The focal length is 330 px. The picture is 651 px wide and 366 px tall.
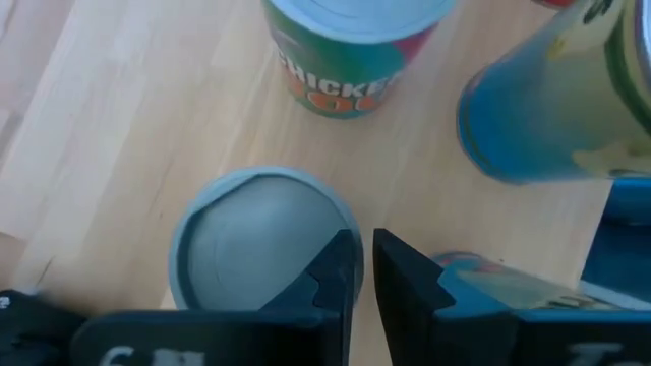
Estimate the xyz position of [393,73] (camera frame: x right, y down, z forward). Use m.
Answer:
(0.023, -0.039, 0.114)

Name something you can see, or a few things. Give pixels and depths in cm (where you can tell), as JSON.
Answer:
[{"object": "grey-topped can", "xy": [331, 220]}, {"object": "green can", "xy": [341, 61], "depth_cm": 9.9}]

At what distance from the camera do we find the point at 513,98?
0.418ft

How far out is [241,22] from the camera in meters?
0.32

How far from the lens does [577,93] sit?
0.10 meters

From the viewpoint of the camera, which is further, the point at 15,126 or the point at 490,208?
the point at 15,126

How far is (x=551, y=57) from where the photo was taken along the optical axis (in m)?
0.11

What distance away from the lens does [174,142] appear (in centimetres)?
31.3

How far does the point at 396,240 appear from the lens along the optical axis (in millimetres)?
95

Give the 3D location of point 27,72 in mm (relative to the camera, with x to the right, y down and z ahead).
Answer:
(-286, -108, 310)

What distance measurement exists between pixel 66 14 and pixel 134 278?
26.1cm

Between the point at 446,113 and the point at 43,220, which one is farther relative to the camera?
the point at 43,220

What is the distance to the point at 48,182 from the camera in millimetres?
307

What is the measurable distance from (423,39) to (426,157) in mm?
82

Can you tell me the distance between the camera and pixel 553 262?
170mm

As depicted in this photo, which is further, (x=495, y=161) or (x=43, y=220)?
(x=43, y=220)

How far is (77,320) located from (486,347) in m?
0.36

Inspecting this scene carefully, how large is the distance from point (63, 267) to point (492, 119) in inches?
14.70
